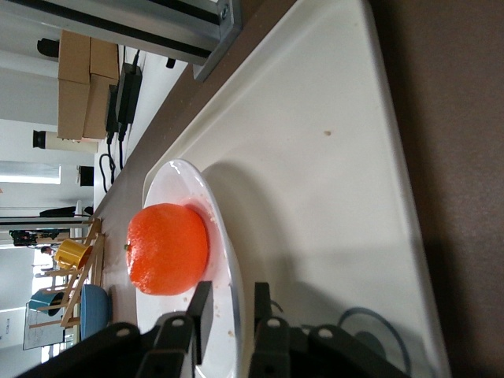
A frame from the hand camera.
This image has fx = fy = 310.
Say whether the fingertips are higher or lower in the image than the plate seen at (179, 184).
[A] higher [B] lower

B

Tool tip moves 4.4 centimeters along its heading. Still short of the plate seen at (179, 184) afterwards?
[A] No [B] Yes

B

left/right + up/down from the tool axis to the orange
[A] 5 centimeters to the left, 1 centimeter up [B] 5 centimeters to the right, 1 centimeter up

A

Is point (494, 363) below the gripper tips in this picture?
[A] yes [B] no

A

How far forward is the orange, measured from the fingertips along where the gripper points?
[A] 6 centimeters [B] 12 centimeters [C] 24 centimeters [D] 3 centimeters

A

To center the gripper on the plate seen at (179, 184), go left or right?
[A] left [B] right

A

